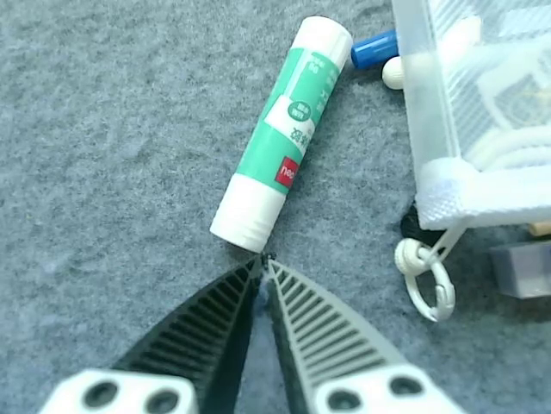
- Estimate the green-and-white glue stick at (x=284, y=129)'s real width, not how big it looks in the image. I need it in cm.
= 1.9
- What's the physical length of the green-and-white glue stick at (x=284, y=129)? I need it in cm.
= 7.9
- How far does the green-and-white glue stick at (x=284, y=129) sit from the blue cap at (x=374, y=47)? I need it in cm.
= 4.6
